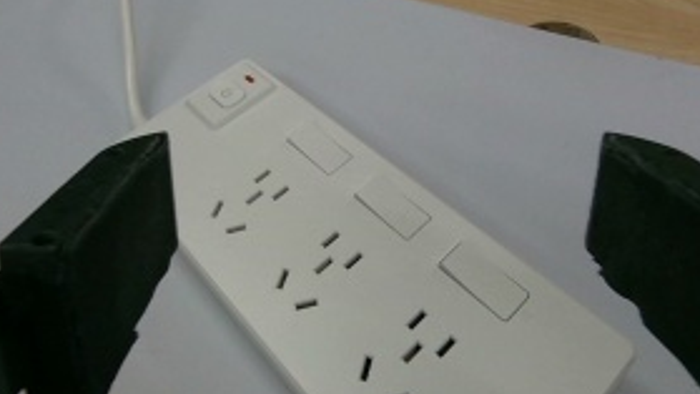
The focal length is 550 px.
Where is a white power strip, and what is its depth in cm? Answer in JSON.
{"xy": [412, 330], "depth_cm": 18.0}
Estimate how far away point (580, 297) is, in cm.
20.4
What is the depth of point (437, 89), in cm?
28.6
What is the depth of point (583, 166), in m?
0.243
